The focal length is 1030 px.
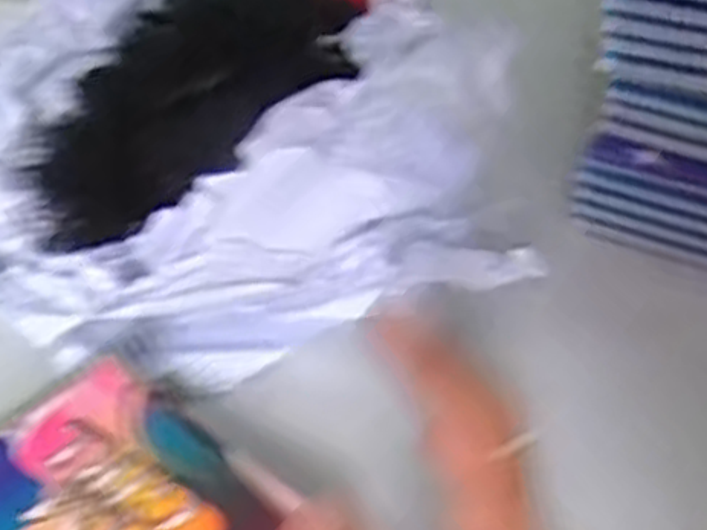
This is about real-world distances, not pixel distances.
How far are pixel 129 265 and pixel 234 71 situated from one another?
0.12 m

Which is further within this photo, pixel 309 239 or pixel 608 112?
pixel 608 112

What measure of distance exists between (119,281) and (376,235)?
122 mm

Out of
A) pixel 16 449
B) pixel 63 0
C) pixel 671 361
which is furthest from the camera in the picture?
pixel 63 0

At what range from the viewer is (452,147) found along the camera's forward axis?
49.3cm

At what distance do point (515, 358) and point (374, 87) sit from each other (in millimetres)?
152

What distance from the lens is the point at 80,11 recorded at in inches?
24.57

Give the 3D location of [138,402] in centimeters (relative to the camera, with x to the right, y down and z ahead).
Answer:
(-9.1, 5.8, 44.3)

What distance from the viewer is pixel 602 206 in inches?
22.64

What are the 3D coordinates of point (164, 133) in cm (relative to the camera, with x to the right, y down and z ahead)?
(-9.8, -6.8, 53.9)

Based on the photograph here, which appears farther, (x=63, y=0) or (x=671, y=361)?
(x=63, y=0)

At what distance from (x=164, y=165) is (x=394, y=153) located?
0.13 m

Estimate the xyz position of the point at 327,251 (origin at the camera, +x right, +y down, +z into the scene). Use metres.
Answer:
(-0.012, -0.007, 0.494)

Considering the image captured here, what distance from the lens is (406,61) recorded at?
1.705 ft

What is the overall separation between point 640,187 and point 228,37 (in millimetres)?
238

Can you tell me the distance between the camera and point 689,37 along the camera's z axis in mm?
489

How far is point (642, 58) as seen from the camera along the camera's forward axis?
20.02 inches

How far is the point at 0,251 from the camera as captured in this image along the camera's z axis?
0.55 meters

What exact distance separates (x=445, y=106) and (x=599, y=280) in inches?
5.59

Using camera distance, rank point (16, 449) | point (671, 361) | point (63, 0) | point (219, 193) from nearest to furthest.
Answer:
point (16, 449), point (219, 193), point (671, 361), point (63, 0)

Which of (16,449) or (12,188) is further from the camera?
(12,188)

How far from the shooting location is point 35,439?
425mm

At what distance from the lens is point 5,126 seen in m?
0.57
